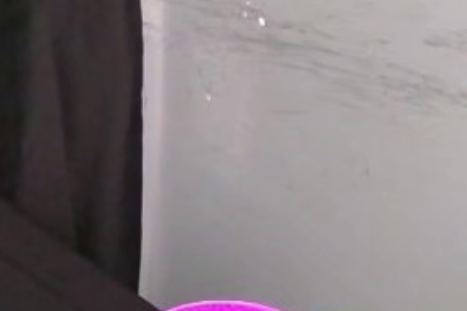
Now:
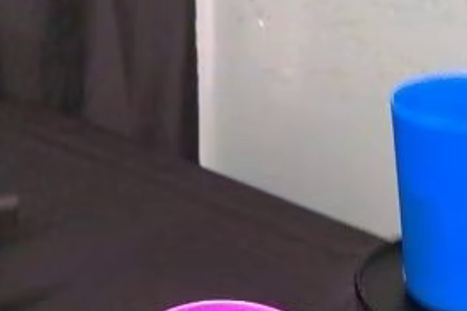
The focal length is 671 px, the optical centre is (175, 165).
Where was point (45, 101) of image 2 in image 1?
out of view
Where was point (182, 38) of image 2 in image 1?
[126, 106]
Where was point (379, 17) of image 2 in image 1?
[325, 112]
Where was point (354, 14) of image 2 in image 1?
[300, 104]
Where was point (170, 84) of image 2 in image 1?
[112, 152]
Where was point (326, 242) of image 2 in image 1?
out of view
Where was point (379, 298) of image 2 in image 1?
out of view
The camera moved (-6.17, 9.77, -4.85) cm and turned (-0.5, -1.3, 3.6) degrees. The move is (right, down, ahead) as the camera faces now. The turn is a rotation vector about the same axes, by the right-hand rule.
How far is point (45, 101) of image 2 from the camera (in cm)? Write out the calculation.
Same point in image 1: out of view, so can't triangulate
Depth ~ 93.9 cm
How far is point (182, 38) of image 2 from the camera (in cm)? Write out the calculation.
Same point in image 1: (126, 106)
Lens distortion: small
Without the rotation = (126, 106) rotated by (0.5, 1.3, -3.6) degrees = (137, 103)
Parallax in y = 103 - 38 = 65 px
Pixels from centre = 103 - 165 = -62 px
Depth = (focal length * move down - pixels from centre * move ahead) / parallax = (671 * 9.77 - (-62) * (-4.85)) / 65 = (6555.67 - 300.7) / 65 = 6254.97 / 65 = 96.2 cm
